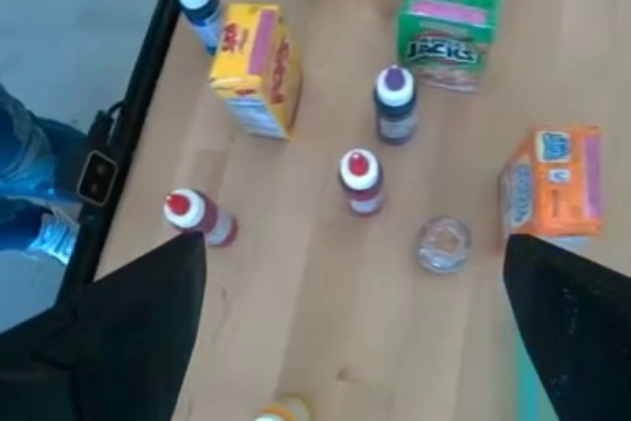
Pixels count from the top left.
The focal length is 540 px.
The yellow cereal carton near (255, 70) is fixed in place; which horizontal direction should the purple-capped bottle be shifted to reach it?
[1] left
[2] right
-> 1
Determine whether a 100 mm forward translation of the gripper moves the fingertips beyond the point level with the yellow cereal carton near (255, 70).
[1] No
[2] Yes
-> 1
